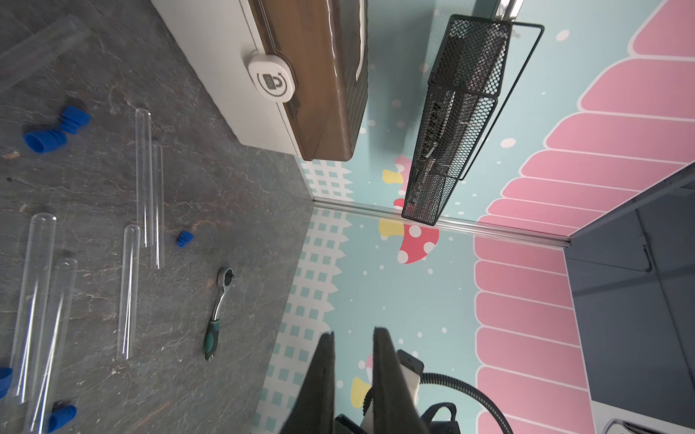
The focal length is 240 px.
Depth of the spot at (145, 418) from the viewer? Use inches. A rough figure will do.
13 inches
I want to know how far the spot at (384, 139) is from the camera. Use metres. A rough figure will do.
0.65 metres
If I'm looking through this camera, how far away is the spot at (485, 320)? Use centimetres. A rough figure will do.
79 centimetres
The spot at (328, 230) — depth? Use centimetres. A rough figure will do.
97 centimetres
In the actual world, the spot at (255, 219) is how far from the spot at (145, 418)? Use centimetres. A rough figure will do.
33 centimetres
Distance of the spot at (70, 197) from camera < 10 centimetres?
no
